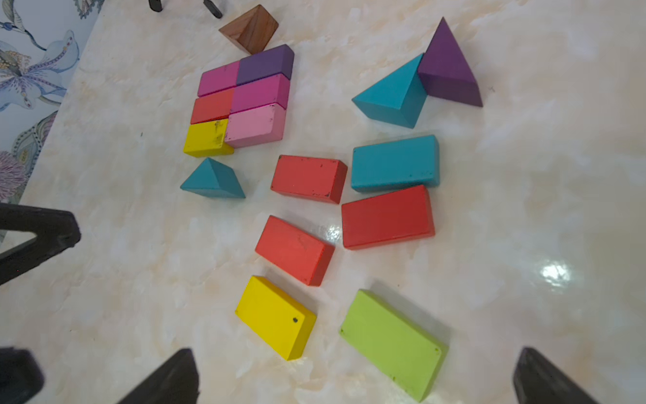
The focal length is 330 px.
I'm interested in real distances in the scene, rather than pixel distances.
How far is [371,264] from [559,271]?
0.11 m

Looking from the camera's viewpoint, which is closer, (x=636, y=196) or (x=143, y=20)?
(x=636, y=196)

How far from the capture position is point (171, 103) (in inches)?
16.94

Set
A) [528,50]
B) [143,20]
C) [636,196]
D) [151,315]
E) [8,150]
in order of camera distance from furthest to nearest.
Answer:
[8,150], [143,20], [151,315], [528,50], [636,196]

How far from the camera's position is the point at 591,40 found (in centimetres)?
18.2

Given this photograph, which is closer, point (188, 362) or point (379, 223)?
point (188, 362)

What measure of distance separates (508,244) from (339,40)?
22.3cm

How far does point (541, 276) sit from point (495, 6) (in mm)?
182

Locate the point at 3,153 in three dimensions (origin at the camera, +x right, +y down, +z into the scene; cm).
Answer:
(-56.8, -8.4, 64.3)

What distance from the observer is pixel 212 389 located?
27.6cm

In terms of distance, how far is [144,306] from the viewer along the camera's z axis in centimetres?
34.8

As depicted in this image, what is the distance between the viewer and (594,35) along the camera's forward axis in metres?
0.18

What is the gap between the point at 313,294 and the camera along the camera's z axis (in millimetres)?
248

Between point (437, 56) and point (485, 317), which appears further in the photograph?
point (437, 56)

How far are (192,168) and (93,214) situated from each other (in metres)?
0.18

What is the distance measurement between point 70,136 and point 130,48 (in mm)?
165

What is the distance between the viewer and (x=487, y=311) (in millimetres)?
181

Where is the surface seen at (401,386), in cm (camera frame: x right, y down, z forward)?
(4.5, 9.6, 18.4)

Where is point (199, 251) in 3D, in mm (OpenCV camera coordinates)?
(-115, 43, 328)

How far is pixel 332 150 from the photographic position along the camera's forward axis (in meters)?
0.27

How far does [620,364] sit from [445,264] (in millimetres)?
92

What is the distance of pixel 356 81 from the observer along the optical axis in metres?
0.28

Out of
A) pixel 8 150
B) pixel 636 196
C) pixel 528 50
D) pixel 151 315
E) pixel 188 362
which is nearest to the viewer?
pixel 188 362
